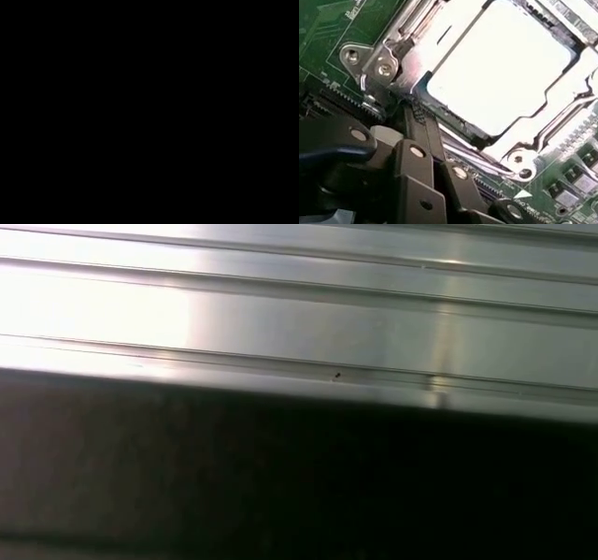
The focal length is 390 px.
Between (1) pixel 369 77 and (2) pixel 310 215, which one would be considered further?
(1) pixel 369 77

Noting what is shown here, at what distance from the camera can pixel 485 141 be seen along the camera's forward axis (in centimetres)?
17.0

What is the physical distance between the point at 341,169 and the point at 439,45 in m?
0.064

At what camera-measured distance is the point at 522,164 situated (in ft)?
0.581

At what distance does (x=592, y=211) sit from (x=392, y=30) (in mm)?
134

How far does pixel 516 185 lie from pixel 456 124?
47 mm

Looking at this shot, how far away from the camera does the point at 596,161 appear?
0.595 feet

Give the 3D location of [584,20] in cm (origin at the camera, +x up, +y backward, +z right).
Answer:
(3.3, -15.7, 4.9)

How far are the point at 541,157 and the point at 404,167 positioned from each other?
0.304 ft

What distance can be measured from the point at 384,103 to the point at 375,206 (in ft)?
0.200

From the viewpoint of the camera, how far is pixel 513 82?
0.157 metres

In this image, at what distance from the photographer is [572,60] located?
0.158 metres

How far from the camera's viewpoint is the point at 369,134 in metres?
0.117

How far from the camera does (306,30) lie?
0.472 ft

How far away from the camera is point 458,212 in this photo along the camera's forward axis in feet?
0.349

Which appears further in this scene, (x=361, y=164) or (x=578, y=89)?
(x=578, y=89)

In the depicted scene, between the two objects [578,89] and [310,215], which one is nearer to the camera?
[310,215]

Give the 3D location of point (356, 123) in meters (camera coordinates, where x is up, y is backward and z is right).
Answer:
(-0.004, -0.118, -0.028)

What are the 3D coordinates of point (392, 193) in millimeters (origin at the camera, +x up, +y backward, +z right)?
(-21, -96, -14)

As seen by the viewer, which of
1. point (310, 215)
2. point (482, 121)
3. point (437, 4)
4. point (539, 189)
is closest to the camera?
point (310, 215)

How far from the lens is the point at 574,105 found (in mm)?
167

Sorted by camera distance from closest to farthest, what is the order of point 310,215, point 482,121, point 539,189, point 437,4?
point 310,215 < point 437,4 < point 482,121 < point 539,189

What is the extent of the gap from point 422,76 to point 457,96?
1.6 centimetres
